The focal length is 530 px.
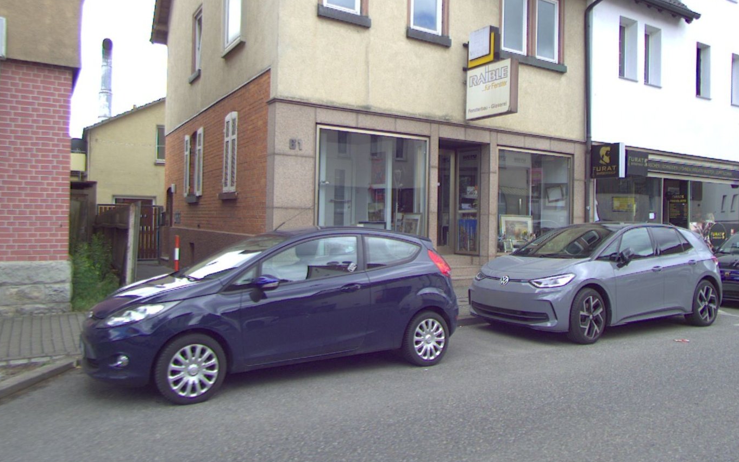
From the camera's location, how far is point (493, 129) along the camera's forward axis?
11.9 metres

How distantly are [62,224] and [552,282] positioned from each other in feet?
22.2

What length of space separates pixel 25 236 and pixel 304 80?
496 cm

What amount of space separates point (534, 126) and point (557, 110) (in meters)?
0.92

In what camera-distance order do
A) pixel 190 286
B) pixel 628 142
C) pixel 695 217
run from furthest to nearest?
pixel 695 217 → pixel 628 142 → pixel 190 286

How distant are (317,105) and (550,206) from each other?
281 inches

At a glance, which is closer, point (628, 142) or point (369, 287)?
point (369, 287)

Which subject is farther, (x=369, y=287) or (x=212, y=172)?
(x=212, y=172)

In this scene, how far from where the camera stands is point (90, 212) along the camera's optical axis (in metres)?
16.6

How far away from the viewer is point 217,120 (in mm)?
12117

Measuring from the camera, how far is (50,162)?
24.4 feet

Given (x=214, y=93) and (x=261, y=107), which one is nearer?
(x=261, y=107)

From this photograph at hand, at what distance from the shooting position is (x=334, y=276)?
5204 millimetres

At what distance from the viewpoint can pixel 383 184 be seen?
11219 millimetres

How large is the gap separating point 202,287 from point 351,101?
610 centimetres

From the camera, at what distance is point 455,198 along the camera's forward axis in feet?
40.5

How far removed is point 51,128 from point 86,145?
16.8 metres

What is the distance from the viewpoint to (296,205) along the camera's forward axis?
9.46 m

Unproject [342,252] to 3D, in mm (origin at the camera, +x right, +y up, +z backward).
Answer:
(-283, -210, -5622)

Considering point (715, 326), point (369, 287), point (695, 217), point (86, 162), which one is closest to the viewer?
point (369, 287)

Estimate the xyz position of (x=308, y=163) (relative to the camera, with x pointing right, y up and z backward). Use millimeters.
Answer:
(-1094, 1153, -9496)

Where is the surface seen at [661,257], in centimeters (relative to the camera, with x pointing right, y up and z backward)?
(425, -36, -795)

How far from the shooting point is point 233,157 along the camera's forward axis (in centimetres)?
1109
